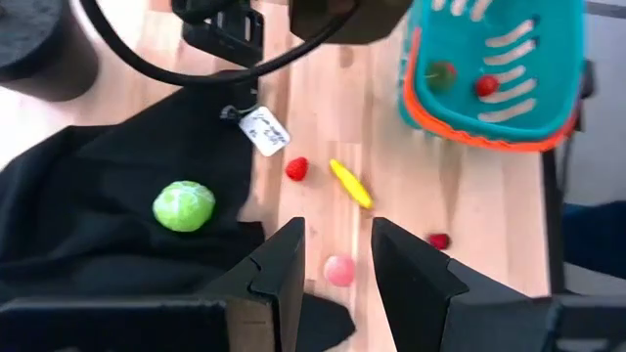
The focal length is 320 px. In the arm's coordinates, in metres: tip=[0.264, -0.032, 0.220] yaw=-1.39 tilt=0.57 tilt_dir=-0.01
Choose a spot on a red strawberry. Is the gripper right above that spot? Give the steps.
Red strawberry: at (296, 169)
Spot straight below the gripper: (299, 242)
Offset right in the picture ≈ -0.005 m
Offset up in the picture ≈ 0.075 m
Picture right, in the arm's axes = (cos(yaw), sin(yaw)) = (cos(-1.39), sin(-1.39)) = (0.180, -0.984)
Picture up, in the arm's axes = (-sin(yaw), cos(yaw)) = (0.984, 0.180)
Move = offset right × picture right + offset up × picture up = -0.005 × (0.180, -0.984) + 0.075 × (0.984, 0.180) = (0.073, 0.018) m
New position = tip + move = (0.264, -0.032) + (0.073, 0.018) = (0.337, -0.014) m
Distance to move = √(0.073² + 0.018²) = 0.075 m
Lined up (within 0.02 m)? 0.075 ≥ 0.02, so no
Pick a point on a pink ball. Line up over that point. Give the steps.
Pink ball: at (339, 268)
Spot straight below the gripper: (299, 242)
Offset right in the picture ≈ 0.041 m
Offset up in the picture ≈ -0.027 m
Picture right, in the arm's axes = (cos(yaw), sin(yaw)) = (cos(-1.39), sin(-1.39)) = (0.180, -0.984)
Picture up, in the arm's axes = (-sin(yaw), cos(yaw)) = (0.984, 0.180)
Move = offset right × picture right + offset up × picture up = 0.041 × (0.180, -0.984) + (-0.027) × (0.984, 0.180) = (-0.019, -0.045) m
New position = tip + move = (0.264, -0.032) + (-0.019, -0.045) = (0.245, -0.077) m
Distance to move = √((-0.019)² + (-0.045)²) = 0.049 m
Lined up before the move (within 0.02 m)? 0.049 ≥ 0.02, so no
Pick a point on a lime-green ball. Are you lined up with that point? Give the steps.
Lime-green ball: at (183, 204)
Spot straight below the gripper: (299, 242)
Offset right in the picture ≈ -0.109 m
Offset up in the picture ≈ 0.033 m
Picture right, in the arm's axes = (cos(yaw), sin(yaw)) = (cos(-1.39), sin(-1.39)) = (0.180, -0.984)
Picture up, in the arm's axes = (-sin(yaw), cos(yaw)) = (0.984, 0.180)
Move = offset right × picture right + offset up × picture up = -0.109 × (0.180, -0.984) + 0.033 × (0.984, 0.180) = (0.013, 0.113) m
New position = tip + move = (0.264, -0.032) + (0.013, 0.113) = (0.277, 0.081) m
Distance to move = √(0.013² + 0.113²) = 0.114 m
Lined up (within 0.02 m)? 0.114 ≥ 0.02, so no
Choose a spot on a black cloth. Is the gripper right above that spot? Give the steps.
Black cloth: at (88, 245)
Spot straight below the gripper: (299, 242)
Offset right in the picture ≈ -0.190 m
Offset up in the picture ≈ -0.004 m
Picture right, in the arm's axes = (cos(yaw), sin(yaw)) = (cos(-1.39), sin(-1.39)) = (0.180, -0.984)
Picture up, in the arm's axes = (-sin(yaw), cos(yaw)) = (0.984, 0.180)
Move = offset right × picture right + offset up × picture up = -0.190 × (0.180, -0.984) + (-0.004) × (0.984, 0.180) = (-0.038, 0.186) m
New position = tip + move = (0.264, -0.032) + (-0.038, 0.186) = (0.226, 0.154) m
Distance to move = √((-0.038)² + 0.186²) = 0.190 m
Lined up (within 0.02 m)? 0.190 ≥ 0.02, so no
